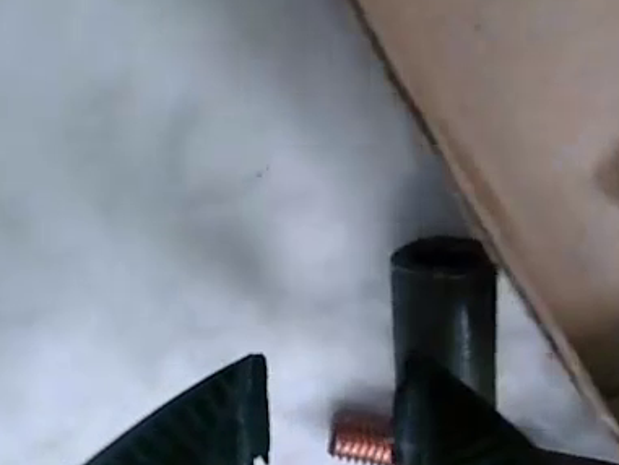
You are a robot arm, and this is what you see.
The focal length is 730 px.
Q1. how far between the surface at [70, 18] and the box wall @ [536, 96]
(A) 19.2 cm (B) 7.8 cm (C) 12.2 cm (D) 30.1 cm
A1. B

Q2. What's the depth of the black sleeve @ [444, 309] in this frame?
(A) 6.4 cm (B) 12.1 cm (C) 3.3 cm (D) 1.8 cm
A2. B

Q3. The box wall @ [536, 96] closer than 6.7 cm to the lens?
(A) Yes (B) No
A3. B

